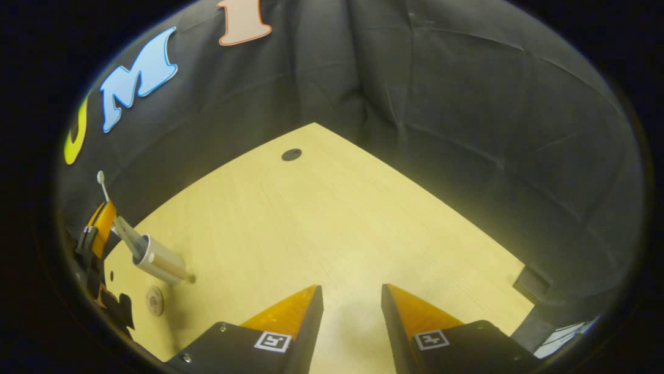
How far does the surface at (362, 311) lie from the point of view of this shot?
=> Approximately 0.216m.
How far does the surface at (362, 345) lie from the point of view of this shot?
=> Approximately 0.175m.
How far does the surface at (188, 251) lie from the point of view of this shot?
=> Approximately 0.324m.
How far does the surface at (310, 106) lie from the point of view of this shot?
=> Approximately 0.636m.
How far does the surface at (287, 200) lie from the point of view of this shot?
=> Approximately 0.399m.
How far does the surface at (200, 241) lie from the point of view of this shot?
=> Approximately 0.342m.
